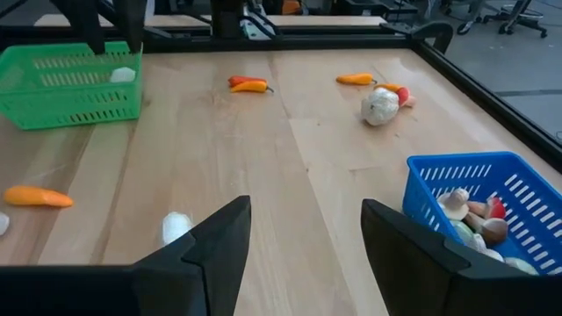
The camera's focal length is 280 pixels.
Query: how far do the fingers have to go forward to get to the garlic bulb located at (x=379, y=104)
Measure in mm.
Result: 257 mm
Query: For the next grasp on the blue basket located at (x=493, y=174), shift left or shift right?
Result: right
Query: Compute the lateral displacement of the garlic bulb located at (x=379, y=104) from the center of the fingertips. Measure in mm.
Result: 108 mm right
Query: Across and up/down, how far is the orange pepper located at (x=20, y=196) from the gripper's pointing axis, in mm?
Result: 242 mm left / 62 mm down
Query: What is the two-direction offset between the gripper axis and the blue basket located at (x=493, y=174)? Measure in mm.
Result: 191 mm right / 53 mm down
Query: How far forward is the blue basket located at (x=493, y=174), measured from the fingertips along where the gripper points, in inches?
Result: 6.1 in
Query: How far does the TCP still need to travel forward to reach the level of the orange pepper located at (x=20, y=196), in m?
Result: 0.124 m
